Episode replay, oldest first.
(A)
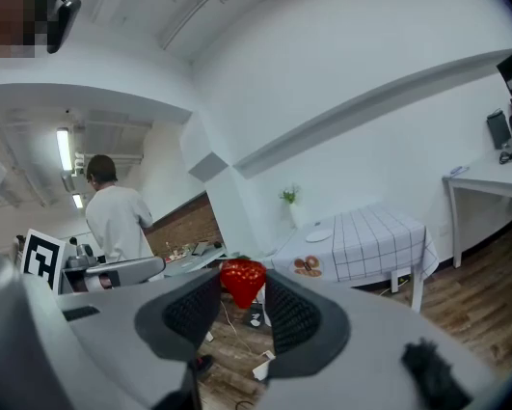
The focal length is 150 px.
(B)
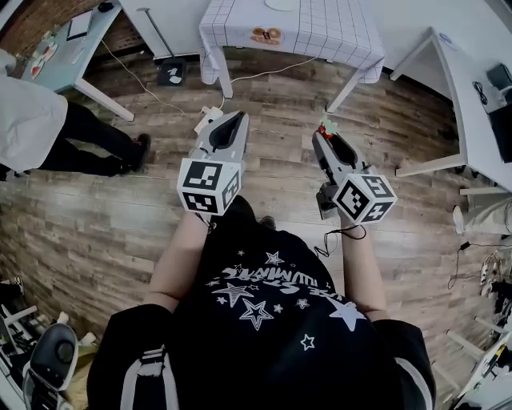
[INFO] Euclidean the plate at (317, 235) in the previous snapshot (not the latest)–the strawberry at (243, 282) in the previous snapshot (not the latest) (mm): 802
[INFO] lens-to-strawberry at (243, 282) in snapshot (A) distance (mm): 99
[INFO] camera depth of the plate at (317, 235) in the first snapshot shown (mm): 805
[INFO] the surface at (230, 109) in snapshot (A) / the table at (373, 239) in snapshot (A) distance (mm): 1427
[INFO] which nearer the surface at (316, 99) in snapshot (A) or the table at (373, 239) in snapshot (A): table at (373, 239) in snapshot (A)
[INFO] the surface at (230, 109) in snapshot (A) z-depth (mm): 1189
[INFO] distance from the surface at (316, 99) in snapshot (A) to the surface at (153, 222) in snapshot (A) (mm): 3064
